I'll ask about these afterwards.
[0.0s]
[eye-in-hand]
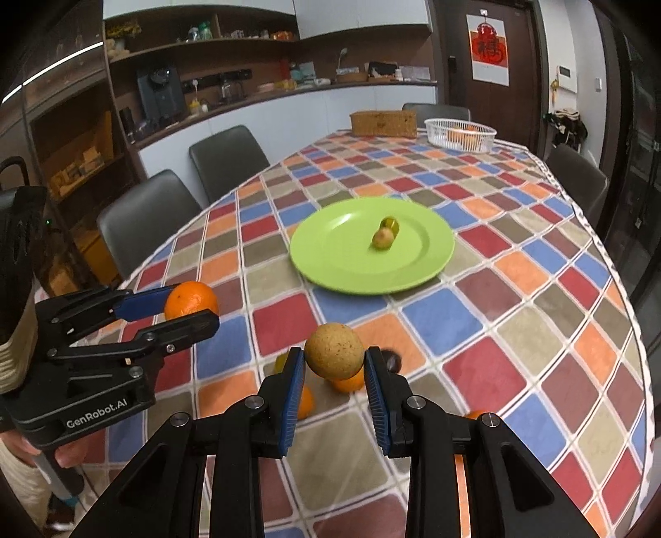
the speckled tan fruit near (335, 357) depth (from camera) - 4.4 in
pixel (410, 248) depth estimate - 12.7 in
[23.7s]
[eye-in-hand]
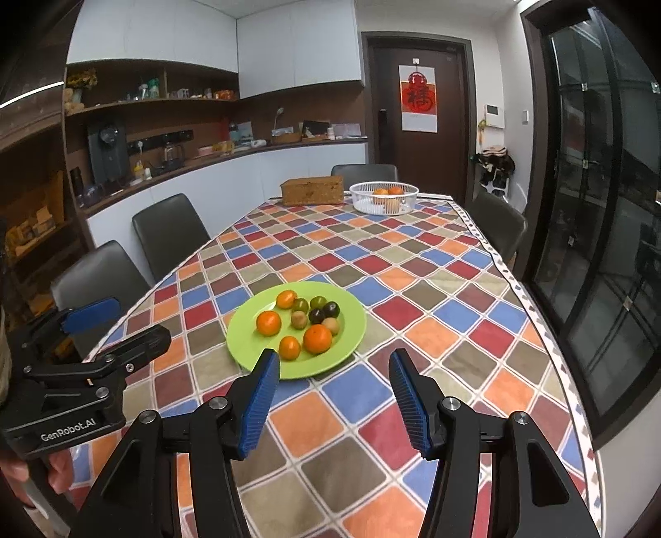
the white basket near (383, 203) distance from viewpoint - 32.5 in
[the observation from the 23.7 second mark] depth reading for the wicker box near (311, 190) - 38.6 in
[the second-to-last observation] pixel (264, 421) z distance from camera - 2.9 in
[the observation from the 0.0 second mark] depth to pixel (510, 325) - 8.7 in
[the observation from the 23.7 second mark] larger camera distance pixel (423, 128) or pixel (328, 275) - pixel (423, 128)
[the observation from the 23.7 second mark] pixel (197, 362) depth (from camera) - 13.7 in
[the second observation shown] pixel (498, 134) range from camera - 63.4 in
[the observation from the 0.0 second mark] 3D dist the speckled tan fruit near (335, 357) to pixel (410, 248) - 9.8 in
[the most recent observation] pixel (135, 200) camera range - 33.7 in
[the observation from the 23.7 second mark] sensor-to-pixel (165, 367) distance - 13.1 in
